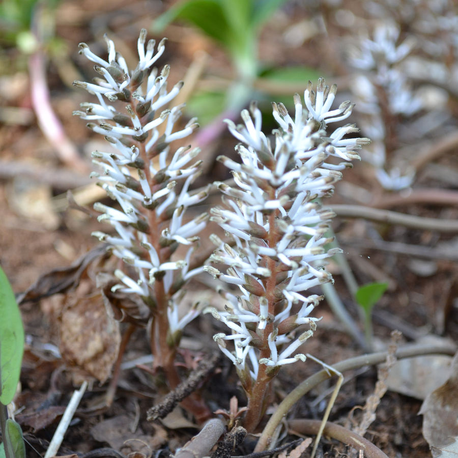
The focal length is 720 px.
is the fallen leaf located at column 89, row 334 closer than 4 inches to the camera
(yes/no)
no
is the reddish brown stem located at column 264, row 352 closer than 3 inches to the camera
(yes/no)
no
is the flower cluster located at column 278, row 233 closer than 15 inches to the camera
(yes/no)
yes
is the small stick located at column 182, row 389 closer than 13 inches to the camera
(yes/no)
yes
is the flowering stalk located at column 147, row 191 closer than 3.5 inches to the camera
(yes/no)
no
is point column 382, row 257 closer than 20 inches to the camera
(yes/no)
yes
